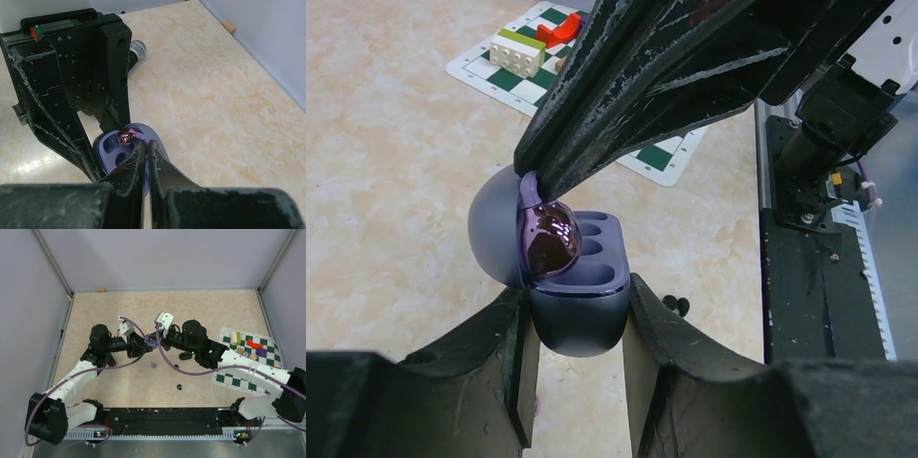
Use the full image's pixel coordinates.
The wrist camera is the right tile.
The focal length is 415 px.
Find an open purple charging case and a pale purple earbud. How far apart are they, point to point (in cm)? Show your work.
Open purple charging case: at (581, 336), depth: about 10.5 cm
Pale purple earbud: at (552, 239), depth: about 9.8 cm
Gap across the image: about 2.6 cm
Depth gap = 10.5 - 9.8 = 0.7 cm
Total distance = sqrt(gap across the image^2 + depth gap^2) = sqrt(2.6^2 + 0.7^2) = 2.7 cm
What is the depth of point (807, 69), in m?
0.119
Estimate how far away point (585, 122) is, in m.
0.096
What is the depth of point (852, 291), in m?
0.432
